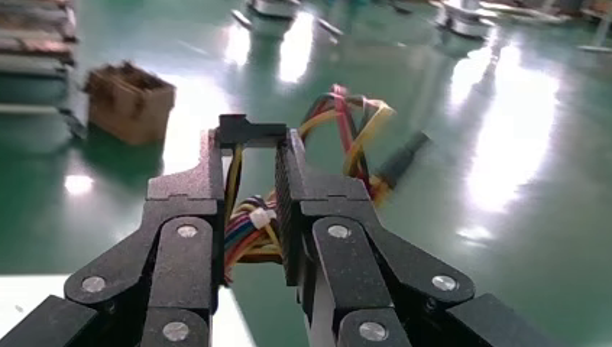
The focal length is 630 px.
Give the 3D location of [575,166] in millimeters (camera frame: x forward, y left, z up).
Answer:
(4343, -1691, 50)

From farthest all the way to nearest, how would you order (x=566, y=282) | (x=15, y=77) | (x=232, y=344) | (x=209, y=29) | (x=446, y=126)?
(x=209, y=29) > (x=446, y=126) > (x=15, y=77) > (x=566, y=282) > (x=232, y=344)

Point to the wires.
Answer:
(246, 220)

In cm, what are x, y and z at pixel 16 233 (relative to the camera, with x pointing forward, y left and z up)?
(228.3, 110.4, -23.2)

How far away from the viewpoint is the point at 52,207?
2498 mm

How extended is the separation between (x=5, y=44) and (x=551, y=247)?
2.916m

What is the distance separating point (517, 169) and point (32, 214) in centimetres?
289.2

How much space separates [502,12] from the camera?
27.553 feet

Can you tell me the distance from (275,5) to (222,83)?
8.100ft

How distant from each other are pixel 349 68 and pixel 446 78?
2.987 feet

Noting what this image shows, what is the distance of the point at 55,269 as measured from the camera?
7.115ft

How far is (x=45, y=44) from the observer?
3.176 meters

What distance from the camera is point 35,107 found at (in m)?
3.039

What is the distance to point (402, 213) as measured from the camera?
320.2 cm

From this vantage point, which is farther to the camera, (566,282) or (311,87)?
(311,87)

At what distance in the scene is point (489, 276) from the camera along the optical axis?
2.866 meters

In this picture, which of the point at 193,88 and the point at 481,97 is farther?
the point at 481,97

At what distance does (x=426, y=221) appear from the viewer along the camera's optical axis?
3178 millimetres
